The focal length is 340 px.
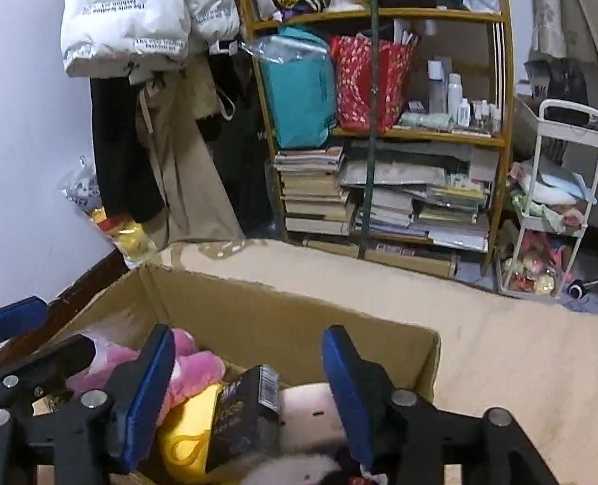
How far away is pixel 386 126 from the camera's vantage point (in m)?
0.85

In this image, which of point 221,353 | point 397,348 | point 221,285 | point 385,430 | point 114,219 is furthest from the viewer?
point 114,219

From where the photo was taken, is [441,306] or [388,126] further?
[388,126]

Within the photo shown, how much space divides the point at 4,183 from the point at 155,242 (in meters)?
0.55

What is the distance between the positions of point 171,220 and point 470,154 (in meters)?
0.95

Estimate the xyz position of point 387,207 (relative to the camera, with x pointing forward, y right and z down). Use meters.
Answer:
(0.989, 0.265, -0.102)

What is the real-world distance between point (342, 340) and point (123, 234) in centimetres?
106.6

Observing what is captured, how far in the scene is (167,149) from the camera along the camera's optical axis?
93.1 cm

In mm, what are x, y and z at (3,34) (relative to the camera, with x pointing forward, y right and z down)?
(596, -872, -664)

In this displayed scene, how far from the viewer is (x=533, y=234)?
925 mm

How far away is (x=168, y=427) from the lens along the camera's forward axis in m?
0.21

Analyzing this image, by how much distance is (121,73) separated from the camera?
65.9 cm

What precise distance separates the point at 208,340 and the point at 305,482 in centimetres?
19.8

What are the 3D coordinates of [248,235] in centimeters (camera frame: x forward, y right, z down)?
(116.1, -17.1, -2.5)

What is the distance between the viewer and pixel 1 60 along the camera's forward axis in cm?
62.5

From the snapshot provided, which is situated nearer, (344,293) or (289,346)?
(289,346)

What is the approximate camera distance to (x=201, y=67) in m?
0.88

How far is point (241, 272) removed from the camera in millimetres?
451

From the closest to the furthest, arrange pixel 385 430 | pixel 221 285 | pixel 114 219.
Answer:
pixel 385 430 < pixel 221 285 < pixel 114 219

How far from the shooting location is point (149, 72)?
0.76m

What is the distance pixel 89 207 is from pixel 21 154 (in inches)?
11.83

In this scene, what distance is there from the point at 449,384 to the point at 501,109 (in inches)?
31.95

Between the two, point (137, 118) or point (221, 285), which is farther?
point (137, 118)
